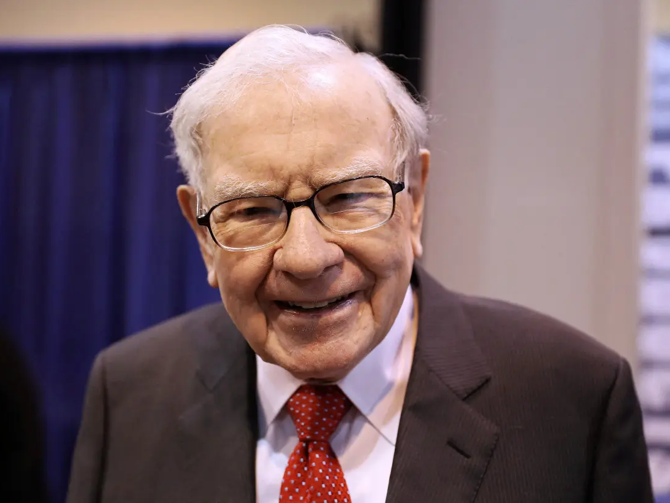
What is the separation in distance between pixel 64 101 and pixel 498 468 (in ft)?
9.36

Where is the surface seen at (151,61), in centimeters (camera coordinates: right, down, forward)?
(-88, -91, 296)

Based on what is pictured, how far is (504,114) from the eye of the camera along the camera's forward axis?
1.66 meters

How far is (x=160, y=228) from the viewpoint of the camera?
3.03 meters

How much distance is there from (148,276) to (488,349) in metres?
2.25

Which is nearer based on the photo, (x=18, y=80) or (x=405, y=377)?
(x=405, y=377)

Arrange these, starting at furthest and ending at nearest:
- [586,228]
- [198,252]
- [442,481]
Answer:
1. [198,252]
2. [586,228]
3. [442,481]

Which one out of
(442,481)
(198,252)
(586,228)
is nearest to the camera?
(442,481)

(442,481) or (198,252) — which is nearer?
(442,481)

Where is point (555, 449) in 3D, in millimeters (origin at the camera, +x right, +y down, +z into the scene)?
(359, 322, 1012)

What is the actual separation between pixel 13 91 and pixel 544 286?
2788 mm

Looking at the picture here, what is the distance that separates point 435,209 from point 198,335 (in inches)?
30.7

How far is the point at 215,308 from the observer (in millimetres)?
1325

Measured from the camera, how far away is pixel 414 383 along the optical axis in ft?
3.45

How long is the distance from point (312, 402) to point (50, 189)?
8.41 feet

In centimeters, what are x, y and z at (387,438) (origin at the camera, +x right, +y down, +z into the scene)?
(9, 32, 105)

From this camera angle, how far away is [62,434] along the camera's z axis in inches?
120

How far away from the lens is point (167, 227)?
3025 mm

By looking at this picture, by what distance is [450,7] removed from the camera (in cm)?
172

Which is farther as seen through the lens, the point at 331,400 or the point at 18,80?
the point at 18,80

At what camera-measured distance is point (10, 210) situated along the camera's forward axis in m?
3.18

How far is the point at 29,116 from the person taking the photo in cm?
313

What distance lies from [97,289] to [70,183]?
1.79ft
